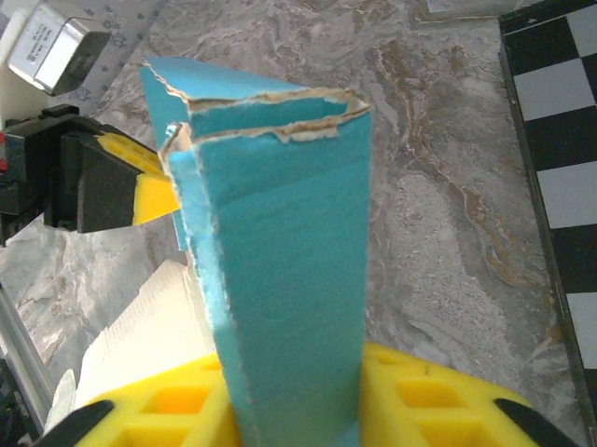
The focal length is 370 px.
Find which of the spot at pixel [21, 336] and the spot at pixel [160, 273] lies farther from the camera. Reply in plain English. Probably the spot at pixel [21, 336].
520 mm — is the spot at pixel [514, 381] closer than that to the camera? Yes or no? yes
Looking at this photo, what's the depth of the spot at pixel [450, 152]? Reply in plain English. About 308 mm.
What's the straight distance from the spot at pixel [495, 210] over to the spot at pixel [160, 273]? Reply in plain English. Around 260 mm, point to point.
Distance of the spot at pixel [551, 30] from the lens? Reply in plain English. 261 mm.
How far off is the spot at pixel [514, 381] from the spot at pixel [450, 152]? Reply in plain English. 180 mm or so.
